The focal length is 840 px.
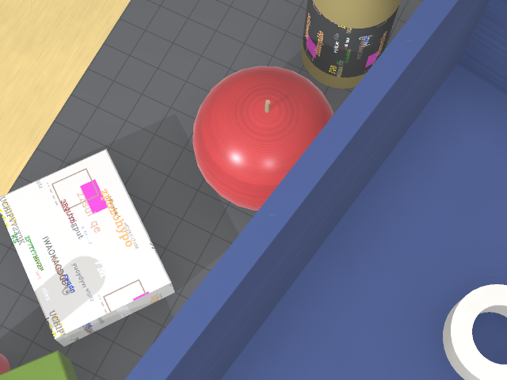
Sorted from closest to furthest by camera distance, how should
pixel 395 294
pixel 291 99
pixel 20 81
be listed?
pixel 291 99 → pixel 395 294 → pixel 20 81

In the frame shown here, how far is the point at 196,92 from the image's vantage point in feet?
1.712

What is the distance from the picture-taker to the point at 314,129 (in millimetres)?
441

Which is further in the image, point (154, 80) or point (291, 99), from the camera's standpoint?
point (154, 80)

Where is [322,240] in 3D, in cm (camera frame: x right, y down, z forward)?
(3.9, 2.8, 47.5)

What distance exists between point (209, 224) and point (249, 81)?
0.307 ft

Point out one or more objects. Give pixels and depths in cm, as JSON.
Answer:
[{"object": "box", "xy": [84, 248], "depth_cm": 46.0}]

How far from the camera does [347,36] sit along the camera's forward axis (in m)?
0.464

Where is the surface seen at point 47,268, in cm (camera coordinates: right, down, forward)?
(-11.2, 4.3, 45.6)

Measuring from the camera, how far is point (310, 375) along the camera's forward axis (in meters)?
0.462

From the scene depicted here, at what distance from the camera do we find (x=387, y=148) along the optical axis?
0.474m

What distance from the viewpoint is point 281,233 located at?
323 millimetres

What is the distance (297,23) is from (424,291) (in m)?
0.188

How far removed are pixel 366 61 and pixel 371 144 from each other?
0.114 metres

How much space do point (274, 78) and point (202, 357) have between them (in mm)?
167

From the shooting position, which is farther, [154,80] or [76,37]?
[76,37]

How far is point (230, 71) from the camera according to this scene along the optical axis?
1.728 ft

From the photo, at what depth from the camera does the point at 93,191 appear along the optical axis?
0.471 meters
